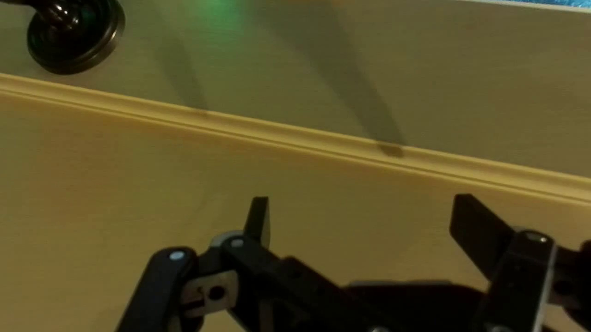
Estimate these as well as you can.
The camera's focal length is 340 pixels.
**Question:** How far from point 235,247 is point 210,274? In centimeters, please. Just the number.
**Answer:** 1.2

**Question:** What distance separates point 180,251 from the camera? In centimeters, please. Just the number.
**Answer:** 10.9

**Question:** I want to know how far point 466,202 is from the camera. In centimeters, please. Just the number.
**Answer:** 14.7

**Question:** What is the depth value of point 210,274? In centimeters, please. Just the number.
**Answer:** 11.1

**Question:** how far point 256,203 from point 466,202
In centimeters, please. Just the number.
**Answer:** 9.1

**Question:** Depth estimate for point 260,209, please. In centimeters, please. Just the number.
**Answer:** 14.2

